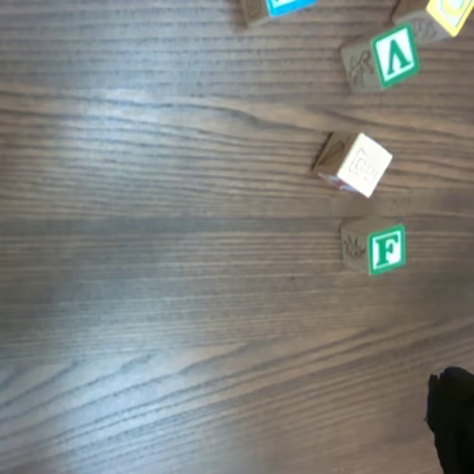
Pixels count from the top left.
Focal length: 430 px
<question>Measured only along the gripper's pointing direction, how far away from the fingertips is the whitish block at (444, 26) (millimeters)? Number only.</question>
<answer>217</answer>
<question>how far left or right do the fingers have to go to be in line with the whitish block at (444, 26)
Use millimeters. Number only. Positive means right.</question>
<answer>+146</answer>
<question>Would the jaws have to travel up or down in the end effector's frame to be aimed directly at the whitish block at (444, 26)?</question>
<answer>up</answer>
